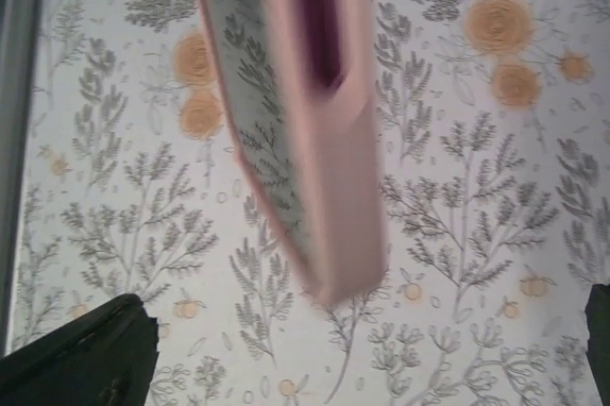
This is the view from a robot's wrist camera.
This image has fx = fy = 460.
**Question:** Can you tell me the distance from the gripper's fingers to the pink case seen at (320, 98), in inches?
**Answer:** I'd put it at 2.3in.

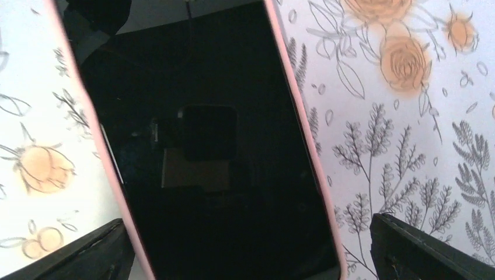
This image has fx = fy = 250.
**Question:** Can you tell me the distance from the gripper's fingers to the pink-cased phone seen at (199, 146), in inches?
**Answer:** I'd put it at 1.5in.

